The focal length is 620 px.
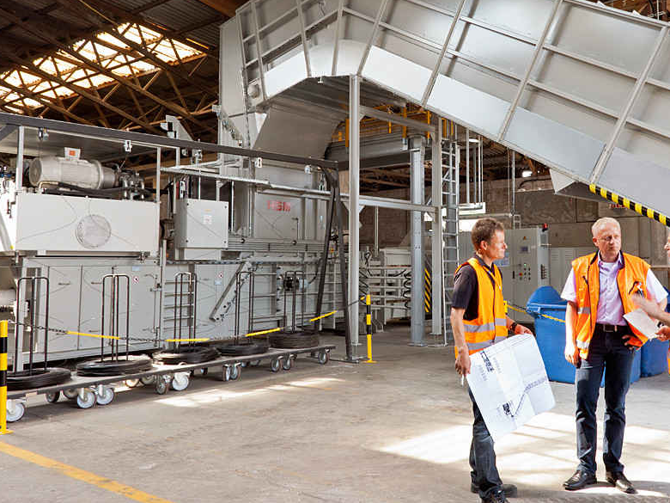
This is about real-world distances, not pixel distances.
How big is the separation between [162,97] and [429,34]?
52.5 feet

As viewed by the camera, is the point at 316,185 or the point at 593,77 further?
the point at 316,185

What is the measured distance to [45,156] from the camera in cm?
1017

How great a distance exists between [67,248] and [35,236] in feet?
1.54

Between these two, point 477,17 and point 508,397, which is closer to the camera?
point 508,397

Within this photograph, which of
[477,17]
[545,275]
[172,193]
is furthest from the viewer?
[545,275]

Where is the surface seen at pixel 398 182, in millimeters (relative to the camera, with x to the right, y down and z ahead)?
(3295, -3565, 31932)

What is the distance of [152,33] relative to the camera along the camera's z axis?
1861 centimetres

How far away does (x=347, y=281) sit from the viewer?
40.7 feet

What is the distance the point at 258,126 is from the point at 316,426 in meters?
8.13

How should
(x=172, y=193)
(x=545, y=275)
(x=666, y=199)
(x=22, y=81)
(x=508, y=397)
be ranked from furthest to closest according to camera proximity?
(x=22, y=81)
(x=545, y=275)
(x=172, y=193)
(x=666, y=199)
(x=508, y=397)

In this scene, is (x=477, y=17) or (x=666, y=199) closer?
(x=666, y=199)

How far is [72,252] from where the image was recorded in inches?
389

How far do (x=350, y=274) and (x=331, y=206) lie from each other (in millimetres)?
1425

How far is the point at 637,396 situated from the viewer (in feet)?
26.9

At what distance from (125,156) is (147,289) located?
2.50 metres

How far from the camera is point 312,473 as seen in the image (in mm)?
5419

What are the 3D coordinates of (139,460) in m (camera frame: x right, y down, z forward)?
(-1.75, 1.88, 6.02)

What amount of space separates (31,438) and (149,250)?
3.98 metres

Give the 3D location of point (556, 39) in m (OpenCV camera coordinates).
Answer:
(3.31, -3.16, 8.86)

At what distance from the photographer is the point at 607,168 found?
27.1 feet

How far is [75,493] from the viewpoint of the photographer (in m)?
5.21

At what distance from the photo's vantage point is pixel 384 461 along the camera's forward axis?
5657 mm
